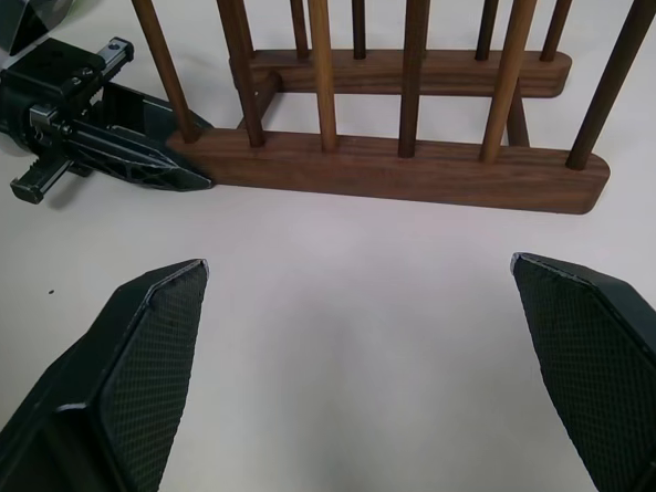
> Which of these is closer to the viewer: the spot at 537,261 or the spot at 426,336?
The spot at 537,261.
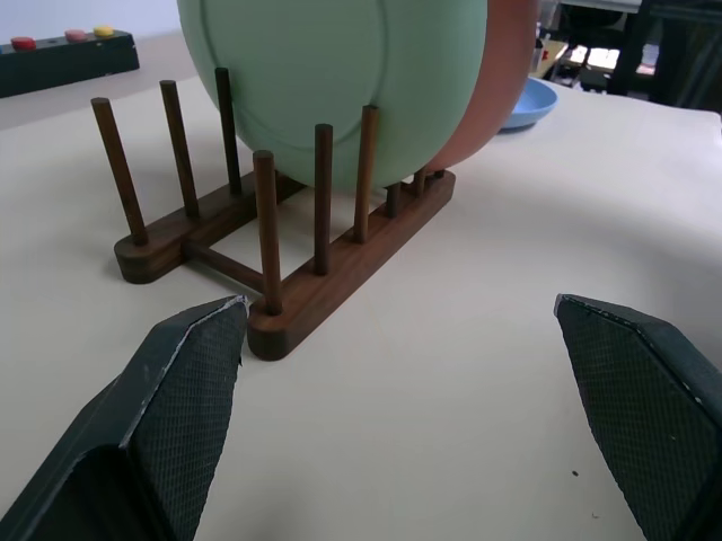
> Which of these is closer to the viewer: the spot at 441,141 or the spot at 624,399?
The spot at 624,399.
